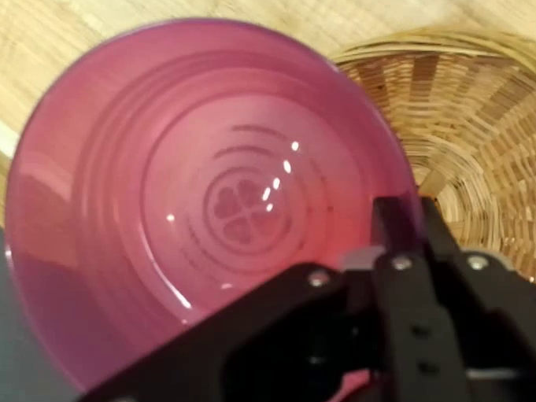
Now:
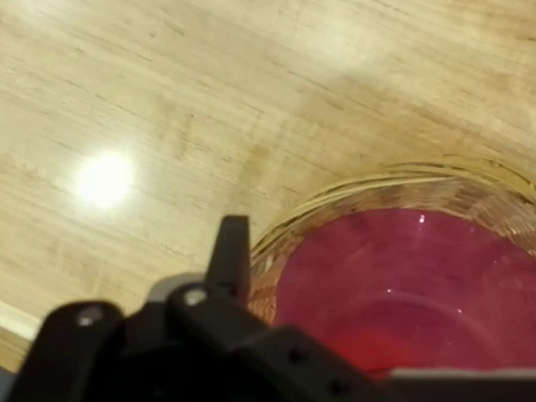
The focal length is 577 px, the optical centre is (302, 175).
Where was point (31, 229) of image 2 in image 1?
[55, 63]
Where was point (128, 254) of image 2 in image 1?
hidden
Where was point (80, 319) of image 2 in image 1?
on the gripper
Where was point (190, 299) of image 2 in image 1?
on the gripper
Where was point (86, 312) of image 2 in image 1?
on the gripper
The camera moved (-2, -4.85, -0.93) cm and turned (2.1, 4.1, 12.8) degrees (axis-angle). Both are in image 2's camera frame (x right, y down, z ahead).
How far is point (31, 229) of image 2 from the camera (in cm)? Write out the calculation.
In image 1: (55, 63)
Lens distortion: small
With the camera's turn undone = (55, 63) rotated by (-2.1, -4.1, -12.8) degrees = (-11, 145)
Parallax in y = 145 − 229 = -84 px
Pixels from centre = 145 − 175 = -30 px
Depth = (focal length × move down − pixels from centre × move ahead) / parallax = (577 × (-4.85) − (-30) × (-0.93)) / (-84) = (-2798.45 − 27.9) / (-84) = -2826.35 / (-84) = 33.6 cm
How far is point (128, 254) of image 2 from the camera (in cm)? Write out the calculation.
In image 1: hidden, so can't triangulate
Depth by eye ≈ 32.9 cm
